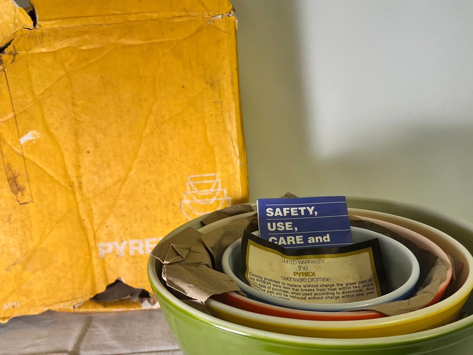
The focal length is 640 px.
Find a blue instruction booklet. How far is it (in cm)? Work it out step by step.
Pixel: (305, 221)
Edges: (258, 218), (348, 223)
Span in the image = √((348 - 258)² + (223 - 218)²) = 90 px
Real span ≈ 6.8 cm
Distance = focal length × real span / span in the image = 640 × 6.8 / 90 = 48.4 cm
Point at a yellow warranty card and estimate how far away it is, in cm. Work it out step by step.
Pixel: (314, 270)
Edges: (241, 265), (386, 276)
Span in the image = √((386 - 241)² + (276 - 265)²) = 145 px
Real span ≈ 10.4 cm
Distance = focal length × real span / span in the image = 640 × 10.4 / 145 = 45.9 cm
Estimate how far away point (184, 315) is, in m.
0.379
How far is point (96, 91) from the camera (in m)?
0.530
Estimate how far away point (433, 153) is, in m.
0.610
